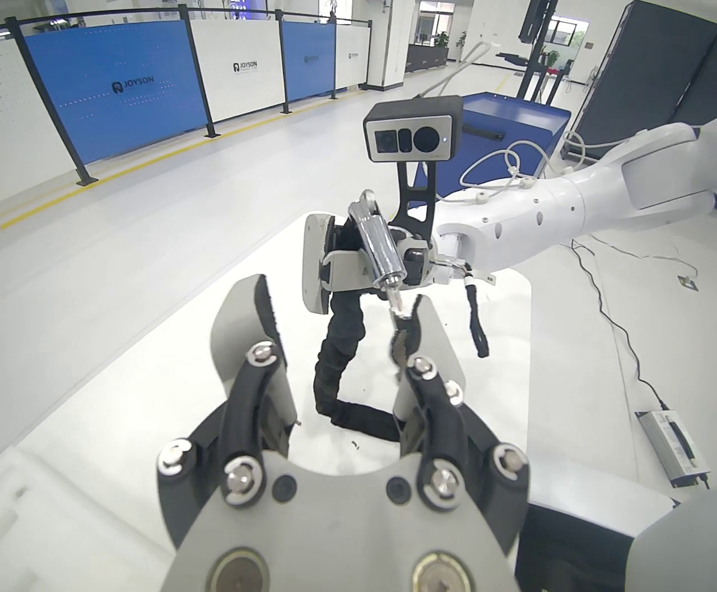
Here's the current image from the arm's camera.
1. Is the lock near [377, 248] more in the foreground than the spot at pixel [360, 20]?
yes
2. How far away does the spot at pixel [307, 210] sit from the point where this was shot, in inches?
Close to 77.8 in.
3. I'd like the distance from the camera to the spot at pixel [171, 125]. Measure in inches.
103.4 in from the camera.
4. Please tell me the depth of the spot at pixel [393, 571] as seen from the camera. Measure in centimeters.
It's about 4.6 cm away.
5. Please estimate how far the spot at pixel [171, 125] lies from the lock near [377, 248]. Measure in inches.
Approximately 139.1 in.
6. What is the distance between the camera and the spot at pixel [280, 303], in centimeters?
I'd estimate 51.5 cm.
